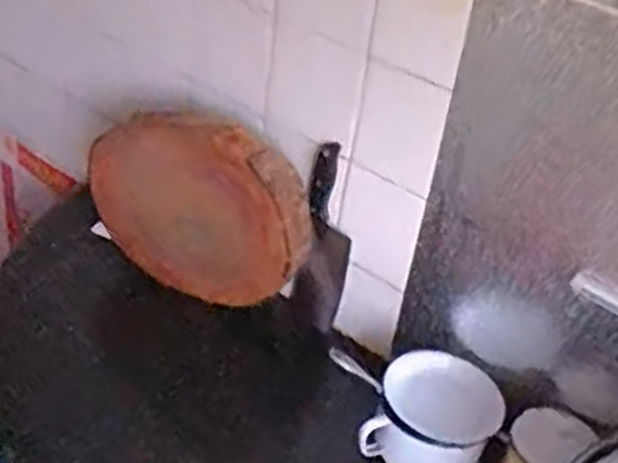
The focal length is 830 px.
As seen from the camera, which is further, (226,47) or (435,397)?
(226,47)

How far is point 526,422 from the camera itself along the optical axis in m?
0.976

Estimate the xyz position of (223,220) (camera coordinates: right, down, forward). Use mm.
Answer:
(-120, -15, 1169)

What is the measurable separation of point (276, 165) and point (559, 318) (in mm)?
387

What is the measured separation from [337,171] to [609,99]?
0.350m

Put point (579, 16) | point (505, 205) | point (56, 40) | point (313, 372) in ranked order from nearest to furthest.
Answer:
point (579, 16) → point (505, 205) → point (313, 372) → point (56, 40)

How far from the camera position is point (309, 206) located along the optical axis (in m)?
1.090

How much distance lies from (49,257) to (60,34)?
0.609 m

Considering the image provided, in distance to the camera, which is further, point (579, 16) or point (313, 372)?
point (313, 372)

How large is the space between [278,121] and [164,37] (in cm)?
80.7

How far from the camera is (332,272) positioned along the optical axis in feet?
3.733

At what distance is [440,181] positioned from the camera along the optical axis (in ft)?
3.278

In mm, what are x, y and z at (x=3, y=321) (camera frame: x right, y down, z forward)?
(-469, 139, 1269)

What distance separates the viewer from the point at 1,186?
1737 mm

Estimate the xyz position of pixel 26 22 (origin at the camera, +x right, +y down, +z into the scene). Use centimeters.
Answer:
(-55.6, -41.2, 161.8)

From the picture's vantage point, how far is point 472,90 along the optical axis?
91.9cm

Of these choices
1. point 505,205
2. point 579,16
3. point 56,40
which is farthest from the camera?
point 56,40

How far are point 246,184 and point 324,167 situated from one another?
107 mm

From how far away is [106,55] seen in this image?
1778 mm

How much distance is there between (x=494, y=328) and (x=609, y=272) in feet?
0.614

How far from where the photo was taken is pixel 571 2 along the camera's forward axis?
0.802m

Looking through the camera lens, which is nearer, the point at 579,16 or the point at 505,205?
the point at 579,16

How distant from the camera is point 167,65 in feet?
6.002
